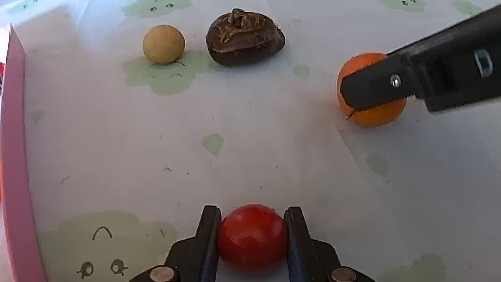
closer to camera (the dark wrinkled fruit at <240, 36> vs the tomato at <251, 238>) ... the tomato
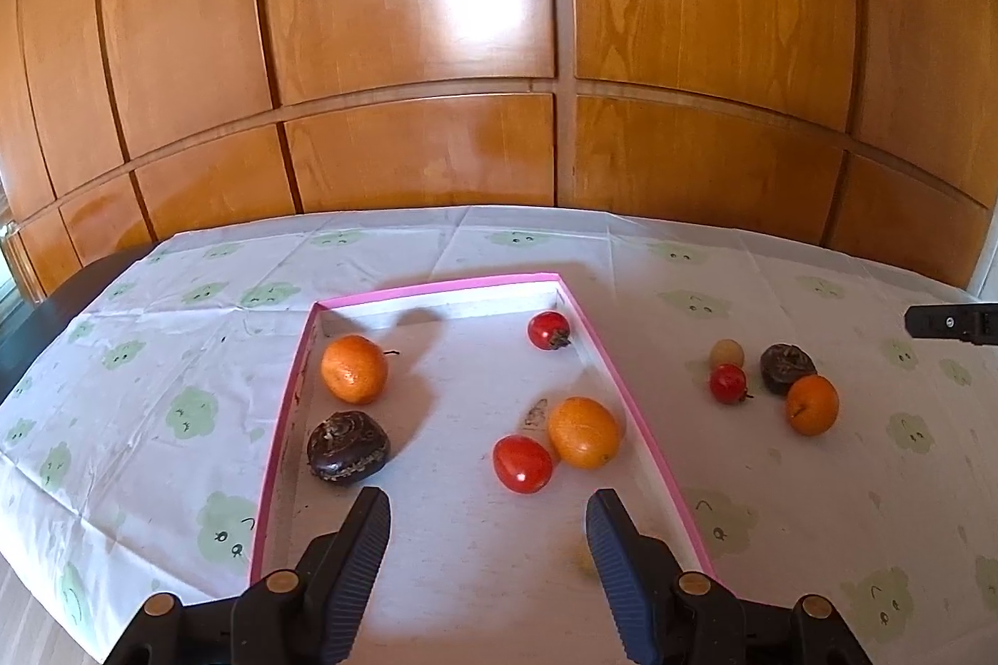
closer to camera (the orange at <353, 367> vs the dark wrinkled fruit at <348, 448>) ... the dark wrinkled fruit
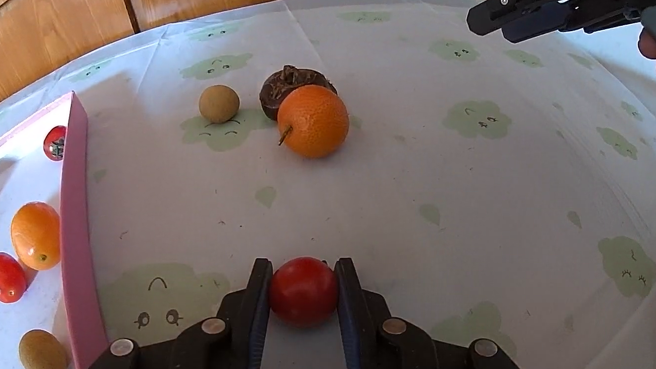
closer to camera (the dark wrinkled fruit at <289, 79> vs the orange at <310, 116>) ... the orange
